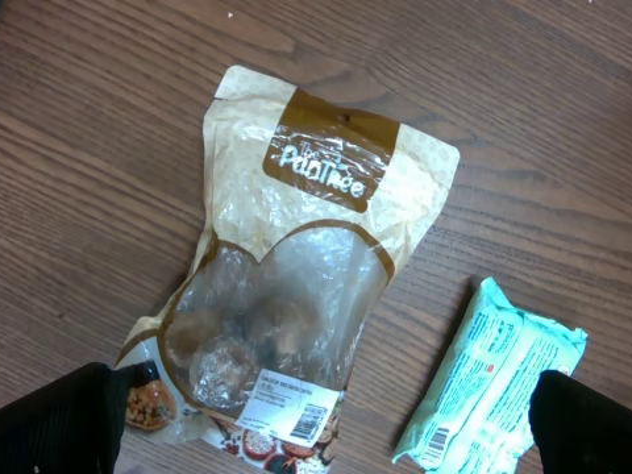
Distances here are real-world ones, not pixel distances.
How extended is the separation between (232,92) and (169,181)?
6.7cm

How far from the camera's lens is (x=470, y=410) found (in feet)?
0.84

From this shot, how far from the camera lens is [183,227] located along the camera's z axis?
268mm

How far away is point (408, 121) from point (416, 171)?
0.04m

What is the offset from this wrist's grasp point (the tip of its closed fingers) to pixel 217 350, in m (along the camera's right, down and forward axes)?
(-0.053, 0.027, 0.133)

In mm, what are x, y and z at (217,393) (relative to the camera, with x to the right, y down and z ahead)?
(-52, 83, 227)

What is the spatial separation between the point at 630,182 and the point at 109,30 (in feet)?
1.16

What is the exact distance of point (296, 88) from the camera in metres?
0.27

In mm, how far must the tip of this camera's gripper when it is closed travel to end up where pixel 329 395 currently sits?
157

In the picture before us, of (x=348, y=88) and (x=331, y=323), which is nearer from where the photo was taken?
(x=331, y=323)

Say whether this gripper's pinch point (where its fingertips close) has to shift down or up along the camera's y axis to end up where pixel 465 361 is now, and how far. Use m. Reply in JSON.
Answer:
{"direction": "down", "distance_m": 0.041}

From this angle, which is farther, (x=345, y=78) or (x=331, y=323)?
(x=345, y=78)

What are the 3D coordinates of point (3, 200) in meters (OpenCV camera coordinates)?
(-0.190, -0.022, 0.262)

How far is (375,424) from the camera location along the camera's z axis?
0.908ft

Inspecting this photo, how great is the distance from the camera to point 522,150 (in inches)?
11.04

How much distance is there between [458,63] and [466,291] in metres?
0.15

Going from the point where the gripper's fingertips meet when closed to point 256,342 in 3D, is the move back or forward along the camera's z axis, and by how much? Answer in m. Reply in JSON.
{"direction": "forward", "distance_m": 0.138}

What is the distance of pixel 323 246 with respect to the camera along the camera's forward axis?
0.25 metres

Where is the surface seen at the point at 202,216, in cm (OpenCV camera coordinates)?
(-7.1, -1.3, 26.9)

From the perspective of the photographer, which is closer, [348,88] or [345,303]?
[345,303]

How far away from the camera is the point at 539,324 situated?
0.26 metres

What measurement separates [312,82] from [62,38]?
0.15 metres

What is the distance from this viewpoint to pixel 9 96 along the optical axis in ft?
0.86

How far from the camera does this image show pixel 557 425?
0.08 meters

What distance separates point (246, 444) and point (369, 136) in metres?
0.19
